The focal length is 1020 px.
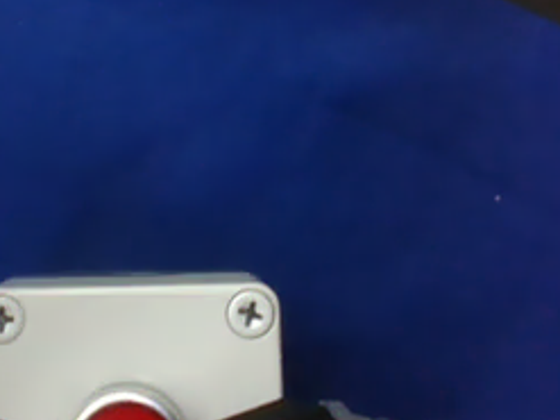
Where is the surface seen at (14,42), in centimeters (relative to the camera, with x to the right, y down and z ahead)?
(-8.6, -5.4, 32.3)

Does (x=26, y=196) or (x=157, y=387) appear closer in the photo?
(x=157, y=387)

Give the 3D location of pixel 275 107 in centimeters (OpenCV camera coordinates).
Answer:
(-0.1, -3.3, 33.4)

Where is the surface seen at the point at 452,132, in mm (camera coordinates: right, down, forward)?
(55, -25, 341)

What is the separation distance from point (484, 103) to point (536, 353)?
0.081 meters

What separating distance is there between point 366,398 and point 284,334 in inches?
1.26

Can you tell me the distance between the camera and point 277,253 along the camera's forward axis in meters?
0.334

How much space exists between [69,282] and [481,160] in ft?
0.487

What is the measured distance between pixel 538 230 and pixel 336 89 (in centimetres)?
7.8

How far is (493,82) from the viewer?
0.343 m

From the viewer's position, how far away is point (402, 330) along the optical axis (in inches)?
13.33

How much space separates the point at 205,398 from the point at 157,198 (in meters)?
0.098

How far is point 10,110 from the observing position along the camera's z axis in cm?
32.2

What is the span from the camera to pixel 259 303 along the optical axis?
0.823 feet

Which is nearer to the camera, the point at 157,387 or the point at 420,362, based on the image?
the point at 157,387

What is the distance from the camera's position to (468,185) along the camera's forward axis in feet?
1.120

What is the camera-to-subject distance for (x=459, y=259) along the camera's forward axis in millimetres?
341

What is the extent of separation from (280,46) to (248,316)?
11.5 cm

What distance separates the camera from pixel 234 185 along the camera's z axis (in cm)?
33.2

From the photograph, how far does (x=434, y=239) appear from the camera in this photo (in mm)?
340
